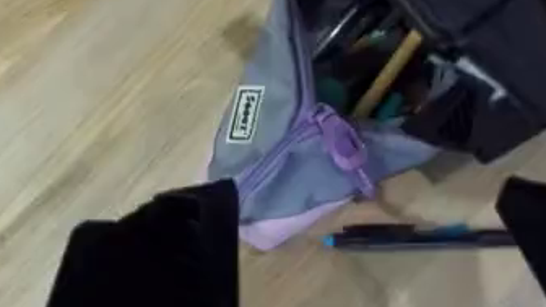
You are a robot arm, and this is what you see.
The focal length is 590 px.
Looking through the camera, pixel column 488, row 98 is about 11.0 in away.
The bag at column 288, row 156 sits 13.6 in from the camera.
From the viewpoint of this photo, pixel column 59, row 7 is 17.8 in away.
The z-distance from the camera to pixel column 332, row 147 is 13.2 in.
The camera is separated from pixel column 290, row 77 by 13.7 in.
